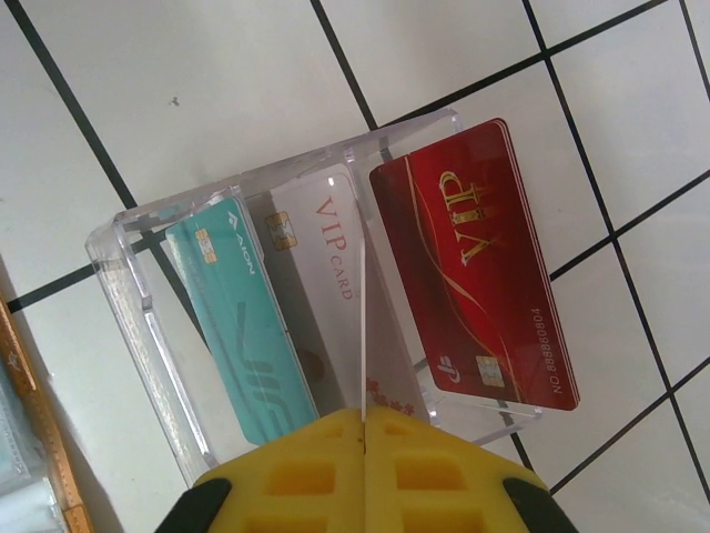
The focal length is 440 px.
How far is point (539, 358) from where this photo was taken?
0.417 ft

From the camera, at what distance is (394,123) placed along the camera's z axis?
7.41 inches

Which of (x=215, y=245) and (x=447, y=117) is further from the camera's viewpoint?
(x=447, y=117)

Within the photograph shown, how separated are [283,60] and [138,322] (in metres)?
0.12

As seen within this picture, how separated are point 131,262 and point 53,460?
7.3 centimetres

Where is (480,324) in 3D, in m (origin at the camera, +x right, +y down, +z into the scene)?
(0.040, 0.017, 0.139)

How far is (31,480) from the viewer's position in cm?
14.5

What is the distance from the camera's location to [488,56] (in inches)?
7.95

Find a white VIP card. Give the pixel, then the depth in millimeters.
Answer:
[322, 267], 131 millimeters

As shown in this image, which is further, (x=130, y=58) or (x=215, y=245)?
(x=130, y=58)

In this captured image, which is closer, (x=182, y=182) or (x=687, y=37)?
(x=182, y=182)

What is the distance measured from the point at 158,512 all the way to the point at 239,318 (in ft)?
0.31

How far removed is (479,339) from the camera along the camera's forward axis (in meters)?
0.14

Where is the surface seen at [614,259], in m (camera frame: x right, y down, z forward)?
(0.137, -0.006, 0.230)

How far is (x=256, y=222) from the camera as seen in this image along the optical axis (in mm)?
131

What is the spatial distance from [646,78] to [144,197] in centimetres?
25.5

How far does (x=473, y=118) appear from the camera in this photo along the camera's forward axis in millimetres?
200

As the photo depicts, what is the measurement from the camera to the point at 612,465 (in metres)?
0.23
